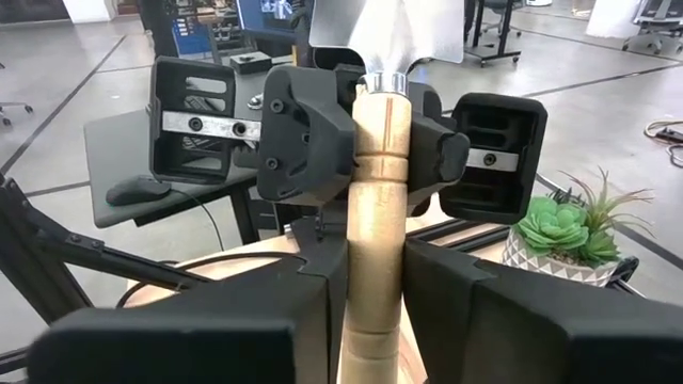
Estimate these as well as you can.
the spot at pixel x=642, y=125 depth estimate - 297.9 cm.
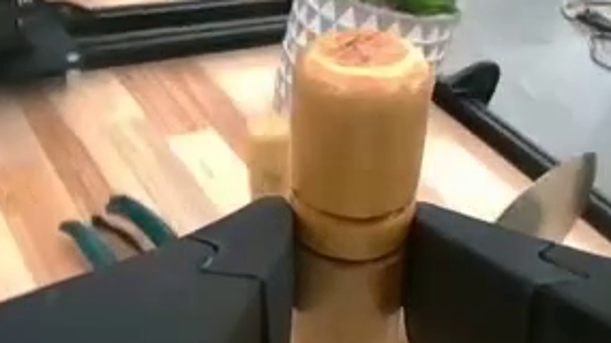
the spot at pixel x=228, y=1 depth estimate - 71.0 cm.
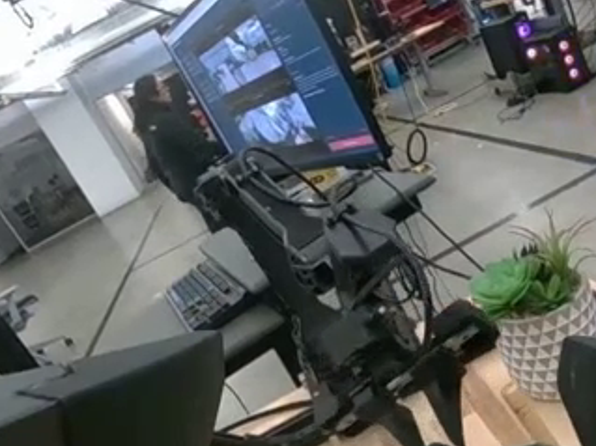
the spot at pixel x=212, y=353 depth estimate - 10.1 cm.
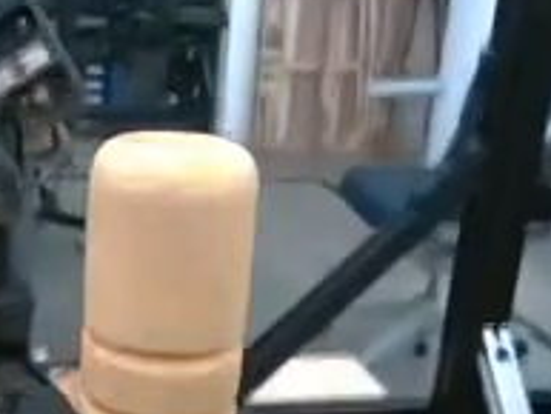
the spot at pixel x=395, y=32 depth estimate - 498.7 cm.
